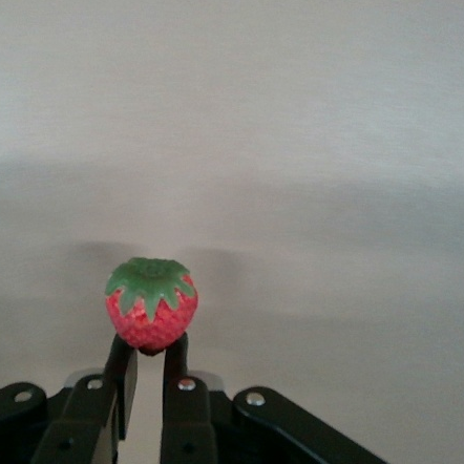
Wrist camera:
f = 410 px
Depth of the small red strawberry from the viewer? No need to be exact. Say it as you would aloud. Answer: five inches
Could a parallel gripper set to 3 inches close around the small red strawberry? Answer: yep
